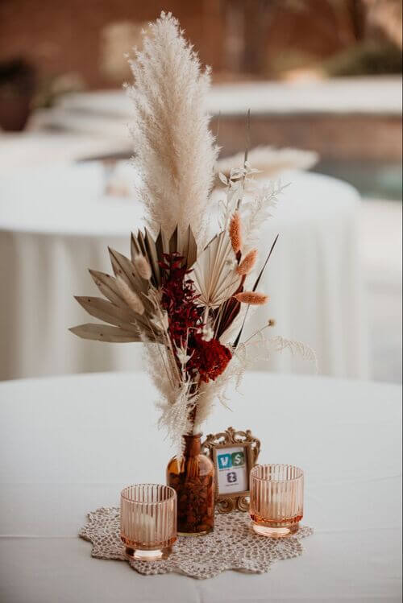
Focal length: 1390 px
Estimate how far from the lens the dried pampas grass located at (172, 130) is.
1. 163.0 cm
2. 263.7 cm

1

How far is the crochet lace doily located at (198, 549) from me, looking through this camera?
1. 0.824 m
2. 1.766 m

2

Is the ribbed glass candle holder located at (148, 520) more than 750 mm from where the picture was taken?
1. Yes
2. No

1

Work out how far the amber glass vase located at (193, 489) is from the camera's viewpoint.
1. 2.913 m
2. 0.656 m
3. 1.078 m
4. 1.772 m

4

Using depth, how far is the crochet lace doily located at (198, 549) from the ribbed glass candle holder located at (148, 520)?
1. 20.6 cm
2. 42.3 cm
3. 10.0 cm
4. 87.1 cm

3

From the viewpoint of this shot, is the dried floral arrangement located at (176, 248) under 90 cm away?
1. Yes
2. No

2

